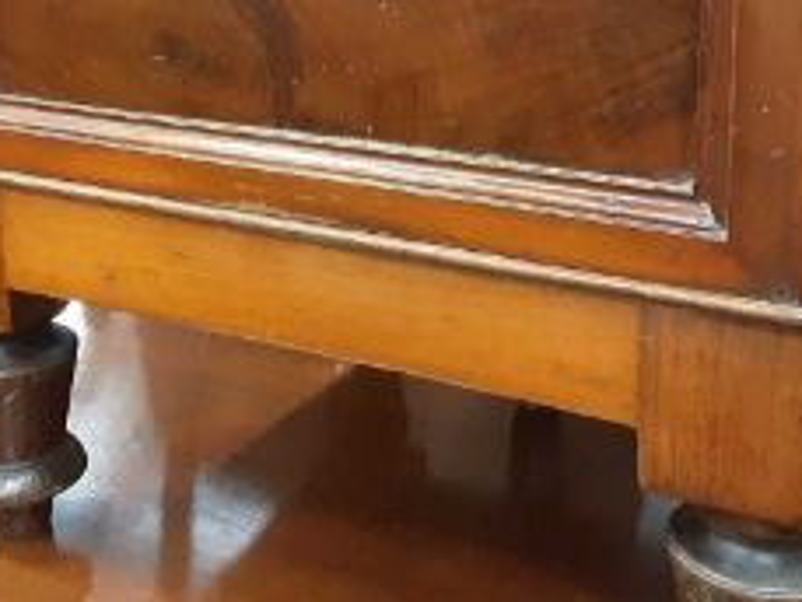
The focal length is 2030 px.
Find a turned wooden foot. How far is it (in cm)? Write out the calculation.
Pixel: (15, 421)
Endpoints: (12, 334), (19, 537)
Apparent size = sqrt((19 - 12)^2 + (537 - 334)^2) = 203 px
True size ≈ 11.0 cm
Depth = focal length * true size / apparent size = 2030 * 11.0 / 203 = 110.0 cm
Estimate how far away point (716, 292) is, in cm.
86.4
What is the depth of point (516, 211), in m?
0.905
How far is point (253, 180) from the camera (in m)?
0.978
